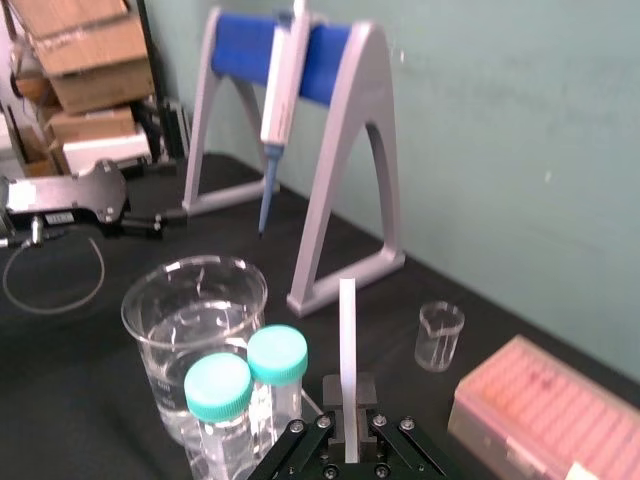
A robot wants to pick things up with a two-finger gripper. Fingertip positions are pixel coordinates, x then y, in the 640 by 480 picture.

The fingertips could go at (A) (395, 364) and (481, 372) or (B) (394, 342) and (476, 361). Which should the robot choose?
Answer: B

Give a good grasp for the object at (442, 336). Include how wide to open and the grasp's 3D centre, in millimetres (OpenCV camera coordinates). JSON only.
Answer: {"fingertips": [[403, 331], [468, 351]], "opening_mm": 60, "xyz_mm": [104, 89, 366]}

